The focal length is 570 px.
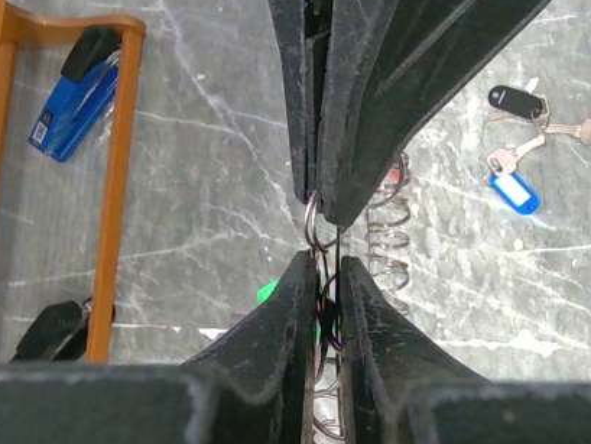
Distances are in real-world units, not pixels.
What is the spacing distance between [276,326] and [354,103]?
47 millimetres

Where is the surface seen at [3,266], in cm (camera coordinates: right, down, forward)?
(-32.2, 4.9, 65.1)

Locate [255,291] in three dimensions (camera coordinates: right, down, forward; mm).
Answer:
(-38, 66, 548)

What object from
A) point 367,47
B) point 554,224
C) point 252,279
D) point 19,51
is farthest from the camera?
point 19,51

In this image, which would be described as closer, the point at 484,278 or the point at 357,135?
the point at 357,135

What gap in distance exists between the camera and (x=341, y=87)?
111 mm

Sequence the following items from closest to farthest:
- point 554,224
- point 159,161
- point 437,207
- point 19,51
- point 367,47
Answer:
point 367,47
point 554,224
point 437,207
point 159,161
point 19,51

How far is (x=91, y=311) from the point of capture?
0.575 meters

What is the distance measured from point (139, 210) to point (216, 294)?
0.126m

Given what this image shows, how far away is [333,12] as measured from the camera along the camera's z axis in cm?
11.2

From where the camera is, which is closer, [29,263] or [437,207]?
[437,207]

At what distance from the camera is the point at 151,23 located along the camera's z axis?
632 mm

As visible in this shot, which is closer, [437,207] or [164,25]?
[437,207]

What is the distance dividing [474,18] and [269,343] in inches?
3.43

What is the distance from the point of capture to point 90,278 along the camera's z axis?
24.09 inches

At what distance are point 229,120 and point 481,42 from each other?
472mm

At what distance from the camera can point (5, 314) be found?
64.2 cm

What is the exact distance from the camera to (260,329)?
9.5 centimetres

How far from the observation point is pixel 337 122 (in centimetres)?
11.7

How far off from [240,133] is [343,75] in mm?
475

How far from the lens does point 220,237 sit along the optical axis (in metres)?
0.568

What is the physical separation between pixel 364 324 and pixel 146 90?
57.4 centimetres

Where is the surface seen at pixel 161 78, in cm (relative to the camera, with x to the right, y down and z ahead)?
(-14.5, -15.5, 61.7)
